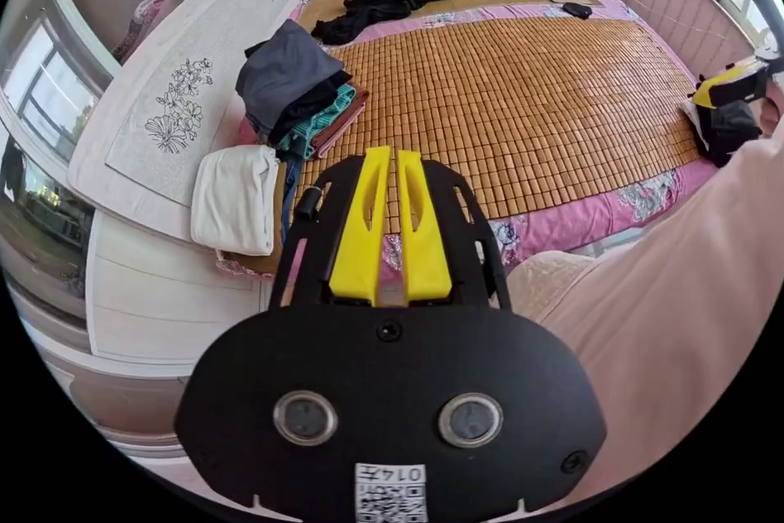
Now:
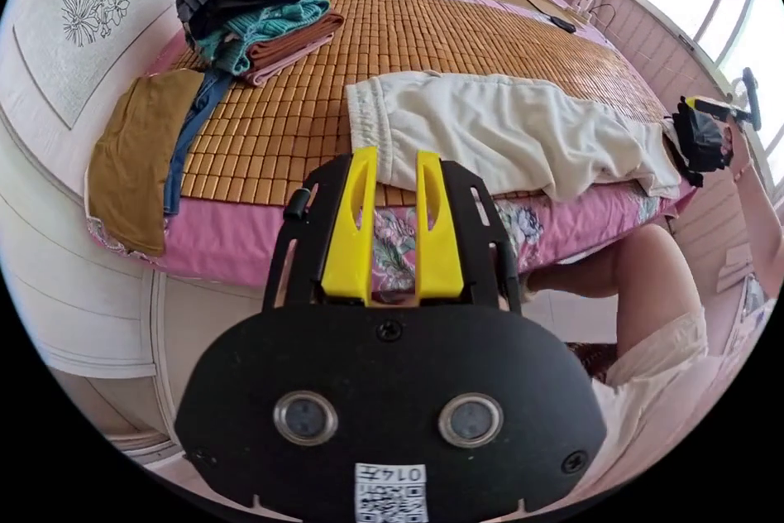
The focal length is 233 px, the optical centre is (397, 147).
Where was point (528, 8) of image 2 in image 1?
[538, 2]
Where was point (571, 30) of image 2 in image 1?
[586, 14]
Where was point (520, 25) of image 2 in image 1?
[528, 32]
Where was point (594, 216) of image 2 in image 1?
[575, 225]
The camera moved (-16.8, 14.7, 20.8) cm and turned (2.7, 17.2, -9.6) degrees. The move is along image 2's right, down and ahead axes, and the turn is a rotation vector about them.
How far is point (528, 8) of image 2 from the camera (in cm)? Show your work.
In image 1: (538, 2)
Lens distortion: too large to triangulate
Estimated depth ≈ 110.5 cm
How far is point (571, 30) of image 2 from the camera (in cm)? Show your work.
In image 1: (586, 14)
Lens distortion: too large to triangulate
Estimated depth ≈ 104.1 cm
